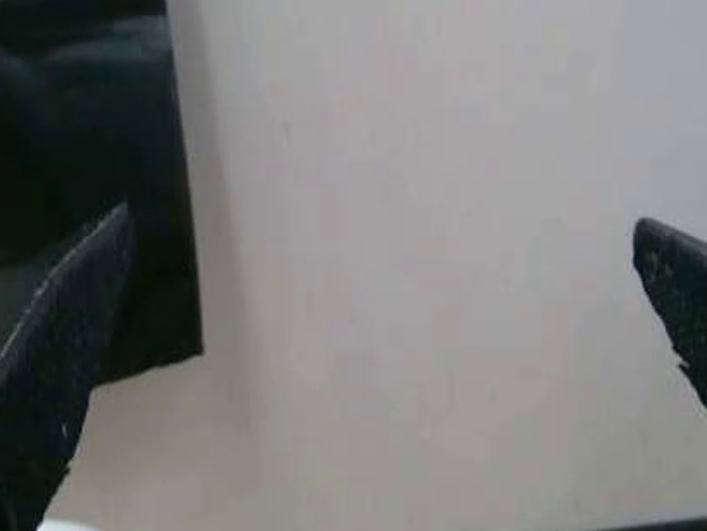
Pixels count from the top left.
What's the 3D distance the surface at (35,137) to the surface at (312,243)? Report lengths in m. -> 0.261
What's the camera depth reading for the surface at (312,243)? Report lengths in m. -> 0.556
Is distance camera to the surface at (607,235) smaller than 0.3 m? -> No
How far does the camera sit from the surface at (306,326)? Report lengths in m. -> 0.580
